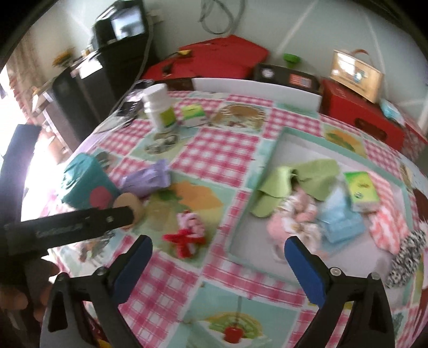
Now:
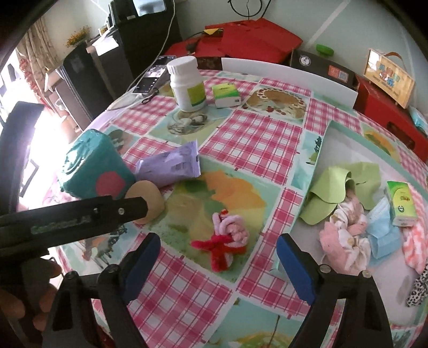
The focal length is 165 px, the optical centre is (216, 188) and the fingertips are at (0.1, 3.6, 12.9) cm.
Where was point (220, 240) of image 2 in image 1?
[183, 233]
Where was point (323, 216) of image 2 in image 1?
[271, 209]
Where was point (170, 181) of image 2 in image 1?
[146, 192]
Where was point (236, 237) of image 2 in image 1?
[195, 229]
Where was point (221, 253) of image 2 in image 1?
[184, 243]
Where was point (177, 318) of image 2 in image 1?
[156, 302]
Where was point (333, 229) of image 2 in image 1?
[279, 218]
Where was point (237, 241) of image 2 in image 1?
[196, 232]
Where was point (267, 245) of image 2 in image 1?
[223, 237]
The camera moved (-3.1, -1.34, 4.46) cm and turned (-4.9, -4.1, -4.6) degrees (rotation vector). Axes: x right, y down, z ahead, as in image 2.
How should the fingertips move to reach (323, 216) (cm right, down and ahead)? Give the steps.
Same point in image 1: (271, 209)
Lens distortion: too large to triangulate
Depth by eye ≈ 14.2 cm
Right of the camera ≈ 11.0 cm
Down from the camera ≈ 2.8 cm
From the fingertips = (right, down, depth) - fingertips = (11.0, 2.8, 14.2) - (0.1, 3.6, 12.9) = (10.9, -0.8, 1.3) cm
Would closing now pinch that exact spot? no
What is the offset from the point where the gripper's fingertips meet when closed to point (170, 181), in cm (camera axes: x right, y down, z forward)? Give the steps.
Same point in image 1: (146, 192)
Lens distortion: too large to triangulate
Depth by eye ≈ 18.8 cm
Right of the camera ≈ -5.5 cm
Down from the camera ≈ -0.9 cm
From the fingertips = (right, down, depth) - fingertips = (-5.5, -0.9, 18.8) - (0.1, 3.6, 12.9) = (-5.6, -4.5, 5.9) cm
Would closing now pinch that exact spot? no
